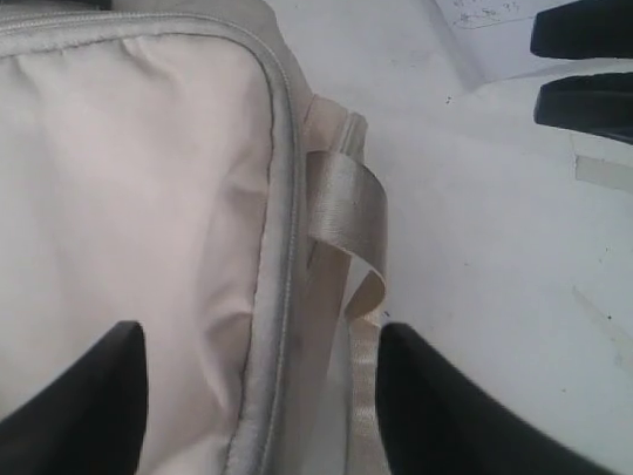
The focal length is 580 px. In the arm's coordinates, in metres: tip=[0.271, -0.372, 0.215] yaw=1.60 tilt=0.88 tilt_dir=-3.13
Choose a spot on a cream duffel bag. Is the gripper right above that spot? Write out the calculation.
Cream duffel bag: at (58, 189)
Where the gripper would land: (261, 384)
Offset right in the image ≈ -0.068 m
Offset up in the image ≈ 0.072 m
Image right, in the arm's axes = (cos(yaw), sin(yaw)) = (cos(1.60), sin(1.60)) = (-0.029, 1.000)
Image up, in the arm's axes = (-sin(yaw), cos(yaw)) = (-1.000, -0.029)
Move = offset right × image right + offset up × image up = -0.068 × (-0.029, 1.000) + 0.072 × (-1.000, -0.029) = (-0.070, -0.070) m
Target = tip + move = (0.271, -0.372) + (-0.070, -0.070) = (0.201, -0.442) m
Length of the move = √((-0.070)² + (-0.070)²) = 0.099 m
Lined up (within 0.02 m)? 0.099 ≥ 0.02, so no
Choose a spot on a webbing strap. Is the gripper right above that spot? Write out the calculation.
Webbing strap: at (352, 207)
Where the gripper would land: (261, 384)
Offset right in the image ≈ 0.034 m
Offset up in the image ≈ 0.072 m
Image right, in the arm's axes = (cos(yaw), sin(yaw)) = (cos(1.60), sin(1.60)) = (-0.029, 1.000)
Image up, in the arm's axes = (-sin(yaw), cos(yaw)) = (-1.000, -0.029)
Move = offset right × image right + offset up × image up = 0.034 × (-0.029, 1.000) + 0.072 × (-1.000, -0.029) = (-0.073, 0.032) m
Target = tip + move = (0.271, -0.372) + (-0.073, 0.032) = (0.198, -0.340) m
Length of the move = √((-0.073)² + 0.032²) = 0.080 m
Lined up (within 0.02 m)? 0.080 ≥ 0.02, so no
